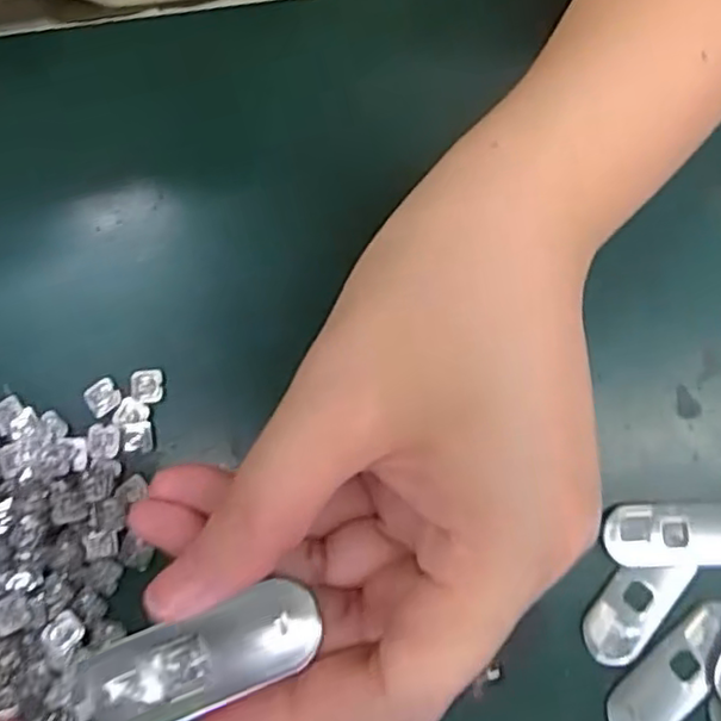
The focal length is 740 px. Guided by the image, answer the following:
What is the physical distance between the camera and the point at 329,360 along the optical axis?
0.490 ft

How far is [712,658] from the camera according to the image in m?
0.236

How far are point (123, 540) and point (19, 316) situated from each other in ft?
0.595

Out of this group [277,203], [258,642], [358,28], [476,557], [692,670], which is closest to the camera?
[476,557]

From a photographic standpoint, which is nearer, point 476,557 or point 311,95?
point 476,557

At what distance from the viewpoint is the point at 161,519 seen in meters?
0.169

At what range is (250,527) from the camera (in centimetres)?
15.1

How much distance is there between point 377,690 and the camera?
0.141 meters

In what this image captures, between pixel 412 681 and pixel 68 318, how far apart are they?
0.303 meters

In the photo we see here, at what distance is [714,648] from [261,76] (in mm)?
277

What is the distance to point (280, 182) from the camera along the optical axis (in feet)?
1.237

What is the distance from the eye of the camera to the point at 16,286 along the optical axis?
374 mm

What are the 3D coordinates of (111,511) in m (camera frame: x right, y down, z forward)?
(-0.078, 0.046, 0.239)

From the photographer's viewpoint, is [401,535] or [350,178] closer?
[401,535]

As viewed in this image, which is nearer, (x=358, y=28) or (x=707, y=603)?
(x=707, y=603)

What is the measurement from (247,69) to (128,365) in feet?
0.549

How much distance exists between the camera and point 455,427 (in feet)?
0.462

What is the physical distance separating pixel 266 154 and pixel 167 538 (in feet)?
0.811

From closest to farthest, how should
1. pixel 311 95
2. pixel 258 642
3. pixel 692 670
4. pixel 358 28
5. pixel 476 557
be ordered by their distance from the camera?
pixel 476 557
pixel 258 642
pixel 692 670
pixel 358 28
pixel 311 95

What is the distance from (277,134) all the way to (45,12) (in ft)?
0.380

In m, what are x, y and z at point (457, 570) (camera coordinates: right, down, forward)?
(0.017, 0.036, 0.134)

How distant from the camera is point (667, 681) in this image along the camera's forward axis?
0.773ft

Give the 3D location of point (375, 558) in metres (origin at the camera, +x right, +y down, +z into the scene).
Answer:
(0.003, 0.042, 0.167)
